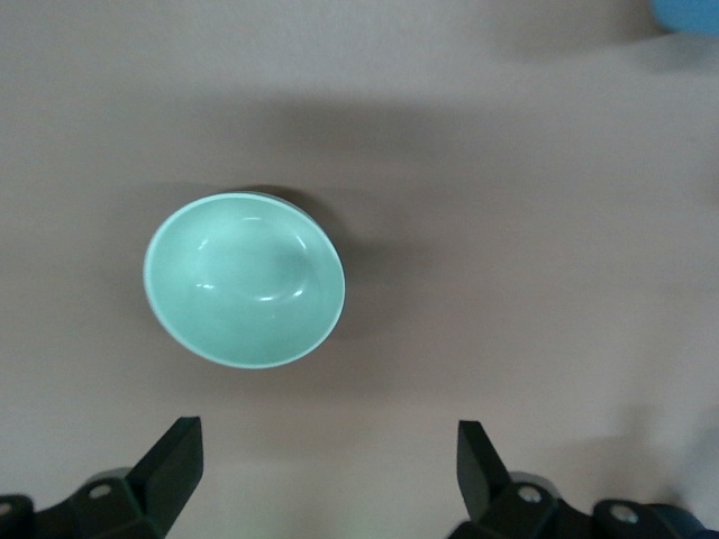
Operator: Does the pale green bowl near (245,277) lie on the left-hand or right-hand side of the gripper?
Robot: The pale green bowl near (245,277)? left.
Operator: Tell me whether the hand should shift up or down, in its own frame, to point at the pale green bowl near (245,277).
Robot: It's up in the gripper's frame.
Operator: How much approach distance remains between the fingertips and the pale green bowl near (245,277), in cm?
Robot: 19.0 centimeters.
